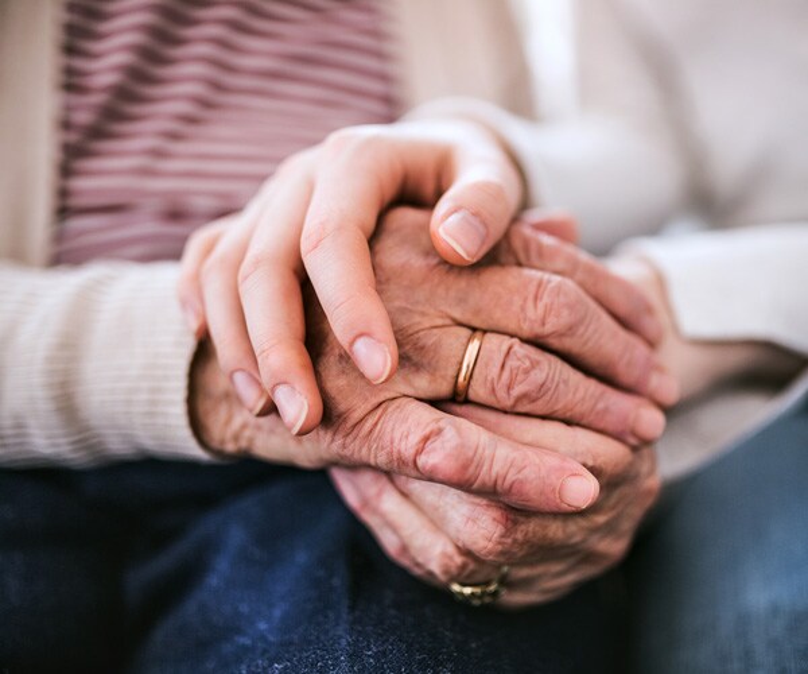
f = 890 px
Distance from the gold wedding ring at (467, 365) to the sweater cuff at (143, 368)? Answer in a sentence. The direct distance between the sweater cuff at (143, 368) and the gold wedding ring at (467, 365) works out to 0.104 m.
Estimate the camera's range to the sweater cuff at (143, 368). Answer in a sentence. The camera's distance to the sweater cuff at (143, 368) comes out to 0.280 m.
hey which is further back, the gold wedding ring at (467, 365) or the spot at pixel (749, 205)
Answer in a sentence. Depth comparison of the gold wedding ring at (467, 365) and the spot at pixel (749, 205): the farther is the spot at pixel (749, 205).
depth of the spot at pixel (70, 233)
Answer in a sentence. The spot at pixel (70, 233) has a depth from the camera of 0.345 m.
Find which of the spot at pixel (725, 221) and the spot at pixel (284, 247) lies farther from the camera. Answer in a sentence. For the spot at pixel (725, 221) versus the spot at pixel (284, 247), the deeper object is the spot at pixel (725, 221).
